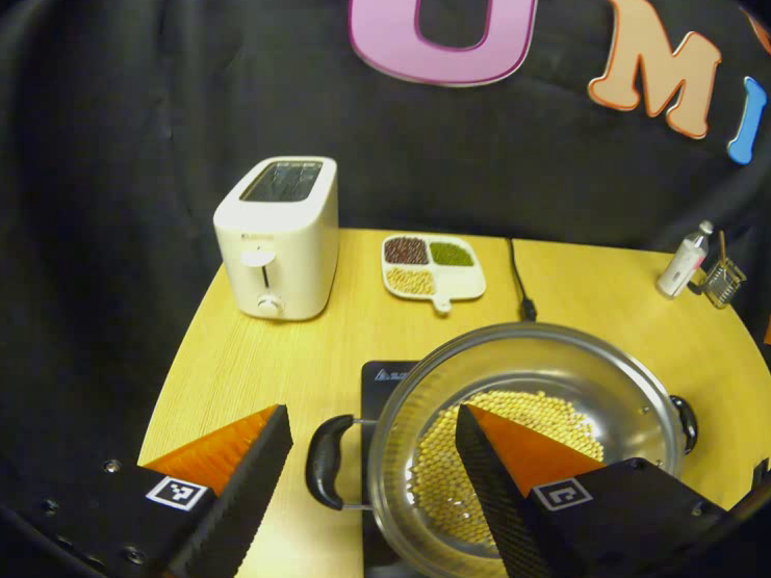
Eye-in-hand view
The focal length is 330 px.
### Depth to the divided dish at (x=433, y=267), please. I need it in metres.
0.500 metres

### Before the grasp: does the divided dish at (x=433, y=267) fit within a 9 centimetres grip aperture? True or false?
false

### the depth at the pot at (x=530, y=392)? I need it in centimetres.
25.4 centimetres

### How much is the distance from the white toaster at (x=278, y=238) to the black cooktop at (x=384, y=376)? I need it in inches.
7.5 inches

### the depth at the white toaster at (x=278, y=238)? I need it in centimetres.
33.1 centimetres

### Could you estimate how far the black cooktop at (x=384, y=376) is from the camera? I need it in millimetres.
308 millimetres

